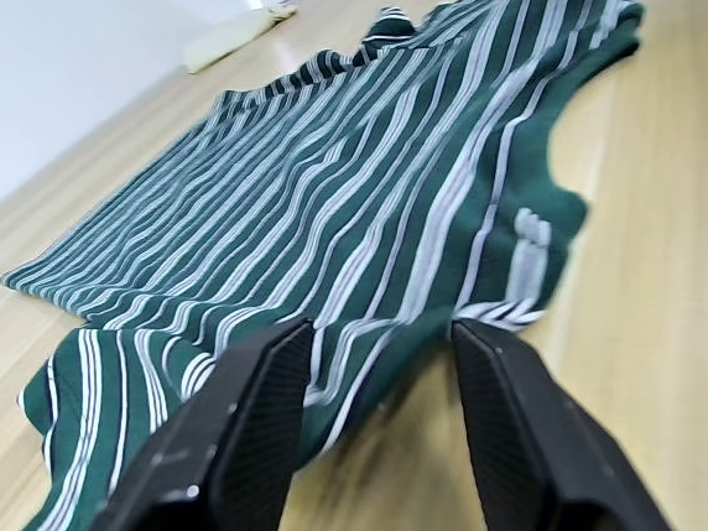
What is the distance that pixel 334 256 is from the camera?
0.165 m

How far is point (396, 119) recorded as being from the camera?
0.753ft

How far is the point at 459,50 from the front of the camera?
23.3cm

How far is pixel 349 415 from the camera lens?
105mm

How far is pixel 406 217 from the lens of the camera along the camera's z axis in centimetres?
15.6

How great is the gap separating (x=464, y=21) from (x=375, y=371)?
281 millimetres

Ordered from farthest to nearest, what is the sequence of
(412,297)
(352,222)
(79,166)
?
1. (79,166)
2. (352,222)
3. (412,297)

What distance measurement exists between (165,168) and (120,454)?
1.055 ft

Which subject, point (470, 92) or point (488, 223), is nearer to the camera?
point (488, 223)

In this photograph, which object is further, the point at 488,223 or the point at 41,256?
the point at 41,256

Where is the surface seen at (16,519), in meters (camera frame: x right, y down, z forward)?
(-0.138, 0.104, 0.154)

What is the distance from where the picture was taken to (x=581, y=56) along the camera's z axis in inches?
7.52

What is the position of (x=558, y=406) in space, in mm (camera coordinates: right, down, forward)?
(34, 23, 59)

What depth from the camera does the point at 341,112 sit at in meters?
0.284

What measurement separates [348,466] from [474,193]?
0.109 m

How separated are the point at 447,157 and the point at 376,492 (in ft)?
0.452

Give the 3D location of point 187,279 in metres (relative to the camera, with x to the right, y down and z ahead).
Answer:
(-0.095, 0.008, 0.221)

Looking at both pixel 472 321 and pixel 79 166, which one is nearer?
pixel 472 321

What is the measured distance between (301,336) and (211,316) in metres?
0.093

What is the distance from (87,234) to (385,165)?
0.948 feet

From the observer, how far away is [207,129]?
16.53 inches

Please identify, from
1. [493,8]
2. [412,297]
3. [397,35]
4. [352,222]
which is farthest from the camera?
[397,35]

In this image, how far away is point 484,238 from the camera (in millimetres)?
134
